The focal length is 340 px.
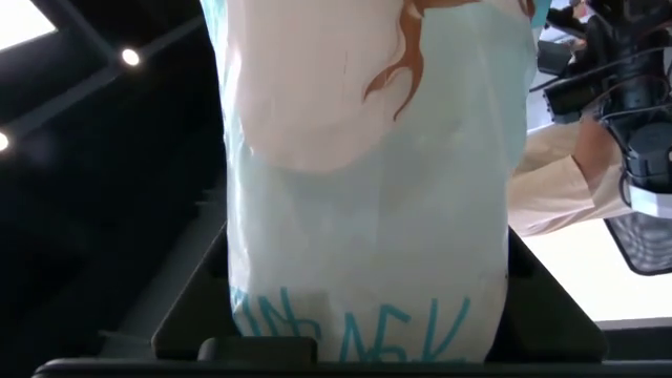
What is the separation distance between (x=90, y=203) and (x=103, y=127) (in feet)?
2.339

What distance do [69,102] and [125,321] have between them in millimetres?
2022

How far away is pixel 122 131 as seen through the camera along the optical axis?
3370 millimetres

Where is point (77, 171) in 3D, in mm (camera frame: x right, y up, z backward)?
(-2268, 160, -3013)

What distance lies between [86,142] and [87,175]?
30.2cm

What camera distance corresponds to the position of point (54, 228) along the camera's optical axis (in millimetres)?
2842

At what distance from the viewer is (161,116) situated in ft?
12.242

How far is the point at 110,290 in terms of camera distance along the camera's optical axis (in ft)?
10.316

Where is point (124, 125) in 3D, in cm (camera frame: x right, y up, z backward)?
(-207.9, 63.3, -338.2)

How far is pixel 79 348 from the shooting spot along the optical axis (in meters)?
2.926

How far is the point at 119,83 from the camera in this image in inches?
132.00

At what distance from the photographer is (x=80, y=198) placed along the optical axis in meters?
3.032

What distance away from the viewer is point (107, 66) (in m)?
3.313

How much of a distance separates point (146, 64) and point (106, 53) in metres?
0.368

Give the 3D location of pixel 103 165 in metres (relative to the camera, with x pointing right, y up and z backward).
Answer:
(-2.167, 0.228, -3.207)

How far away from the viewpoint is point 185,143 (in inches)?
155.71

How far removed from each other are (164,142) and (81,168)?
2.868 ft

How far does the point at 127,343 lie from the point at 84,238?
100.6 cm
